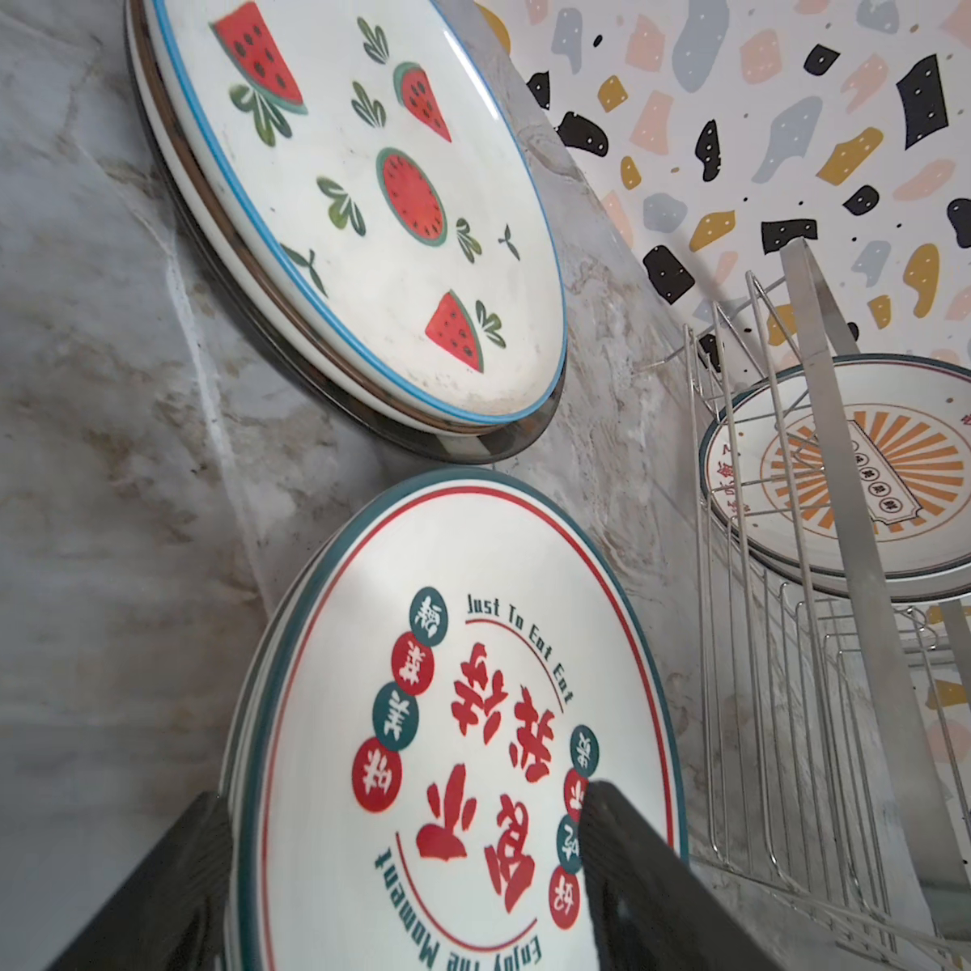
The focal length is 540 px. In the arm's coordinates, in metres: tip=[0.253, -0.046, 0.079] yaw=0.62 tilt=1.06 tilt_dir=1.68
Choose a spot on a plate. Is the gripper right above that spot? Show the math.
Plate: pixel (460, 685)
Going straight down, the gripper lands at: (308, 801)
Offset right in the image ~ 0.064 m
Offset up in the image ~ 0.027 m
Image right, in the arm's axes = (cos(yaw), sin(yaw)) = (cos(0.62), sin(0.62)) = (0.814, 0.581)
Image up, in the arm's axes = (-sin(yaw), cos(yaw)) = (-0.581, 0.814)
Move = offset right * image right + offset up * image up = 0.064 * (0.814, 0.581) + 0.027 * (-0.581, 0.814) = (0.036, 0.059) m
Goal = tip + move = (0.253, -0.046) + (0.036, 0.059) = (0.289, 0.013) m
Length of the move = sqrt(0.036**2 + 0.059**2) = 0.069 m
Lined up (within 0.02 m)? 0.069 >= 0.02, so no
